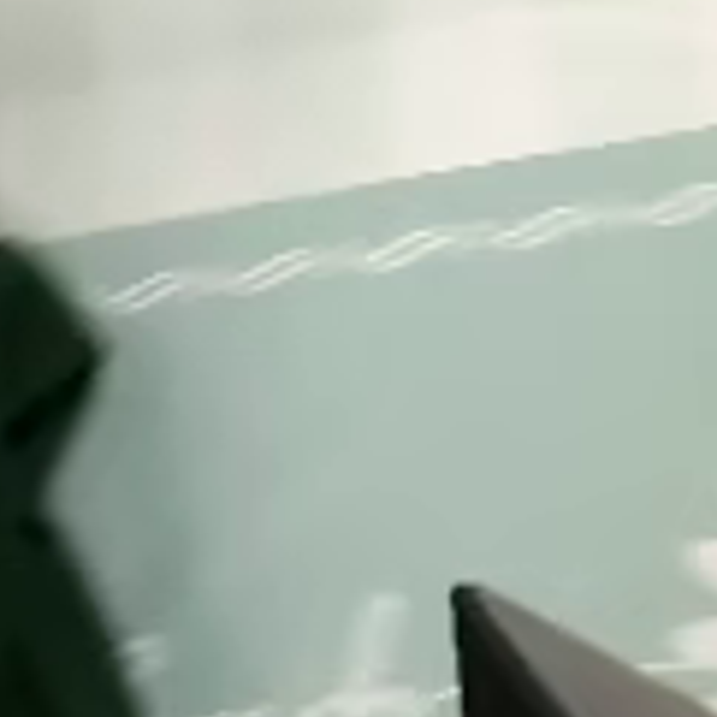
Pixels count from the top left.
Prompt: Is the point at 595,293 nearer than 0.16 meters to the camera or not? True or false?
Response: false

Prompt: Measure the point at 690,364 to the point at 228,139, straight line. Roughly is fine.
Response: Around 0.14 meters.

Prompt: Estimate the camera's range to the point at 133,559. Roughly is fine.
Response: About 0.37 meters from the camera.

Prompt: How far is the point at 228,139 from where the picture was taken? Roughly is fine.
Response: 0.37 meters.

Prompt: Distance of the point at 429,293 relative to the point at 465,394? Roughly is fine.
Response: That's roughly 0.03 meters.

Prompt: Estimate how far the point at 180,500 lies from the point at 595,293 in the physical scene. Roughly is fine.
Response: Approximately 0.12 meters.

